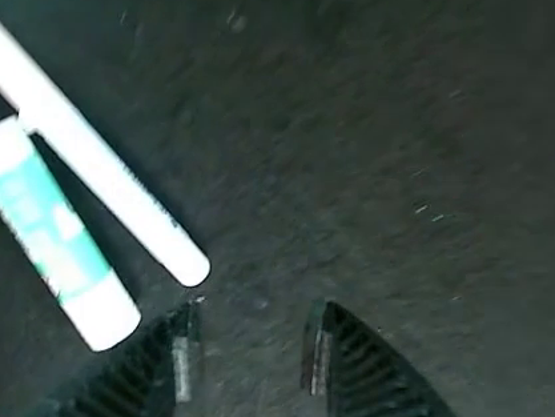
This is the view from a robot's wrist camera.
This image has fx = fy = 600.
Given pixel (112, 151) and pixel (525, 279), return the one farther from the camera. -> pixel (525, 279)
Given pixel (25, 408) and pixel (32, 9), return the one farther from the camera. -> pixel (25, 408)
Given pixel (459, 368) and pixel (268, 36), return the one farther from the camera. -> pixel (459, 368)
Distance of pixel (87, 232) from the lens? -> 0.207 m
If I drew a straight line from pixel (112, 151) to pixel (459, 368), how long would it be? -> 0.166 m
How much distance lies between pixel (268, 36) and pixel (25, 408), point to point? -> 0.174 m
